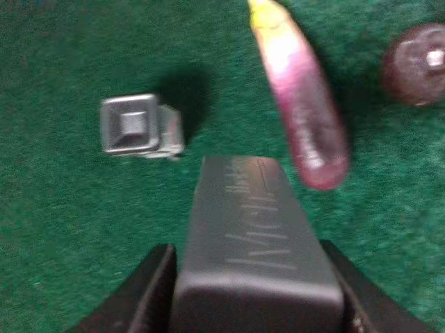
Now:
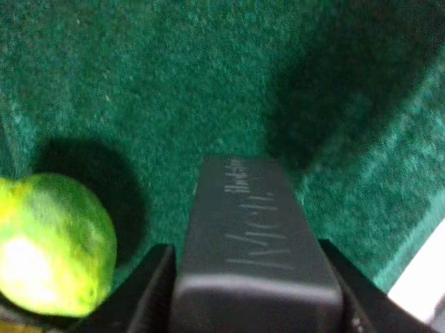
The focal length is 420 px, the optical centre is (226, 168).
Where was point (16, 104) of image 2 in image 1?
hidden
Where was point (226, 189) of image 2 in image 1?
moved
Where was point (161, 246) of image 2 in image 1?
on the gripper
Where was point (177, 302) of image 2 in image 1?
on the gripper
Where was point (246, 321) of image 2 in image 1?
on the gripper
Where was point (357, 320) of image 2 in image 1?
on the gripper
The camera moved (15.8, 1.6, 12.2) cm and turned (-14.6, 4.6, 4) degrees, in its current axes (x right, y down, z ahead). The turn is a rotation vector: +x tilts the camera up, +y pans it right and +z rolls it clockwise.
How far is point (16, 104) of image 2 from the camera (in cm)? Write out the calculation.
In image 1: hidden, so can't triangulate
Depth by eye ≈ 22.9 cm
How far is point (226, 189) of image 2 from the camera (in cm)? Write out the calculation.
In image 1: it moved, so can't triangulate
Depth by eye ≈ 11.7 cm
